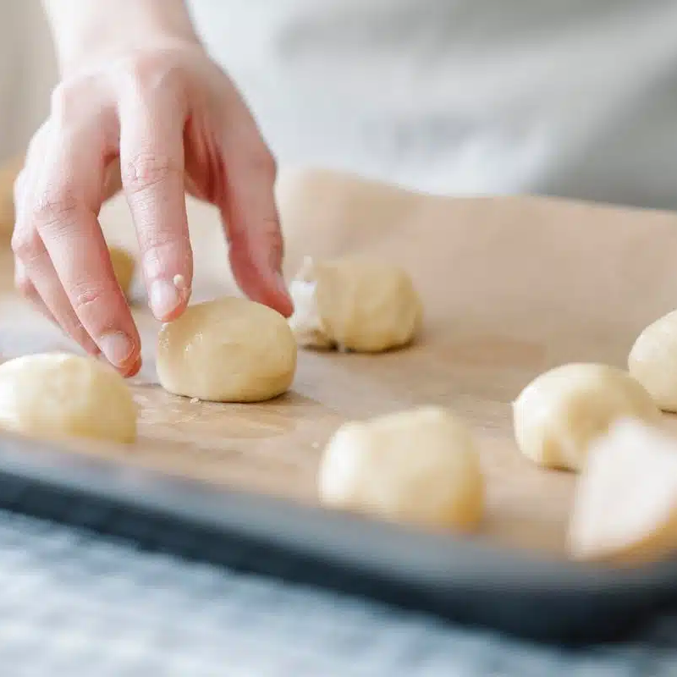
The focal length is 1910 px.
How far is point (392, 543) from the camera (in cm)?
48.2
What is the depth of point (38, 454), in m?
0.530
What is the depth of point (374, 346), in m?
0.793
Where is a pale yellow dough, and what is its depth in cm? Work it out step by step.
Position in the image: (405, 470)
Opposite edges: (324, 459), (482, 480)
Apparent span = √((482 - 324)² + (480 - 459)²) = 159 px
Actual span ≈ 4.8 cm
Depth = focal length × actual span / apparent span = 1910 × 4.8 / 159 = 57.7 cm
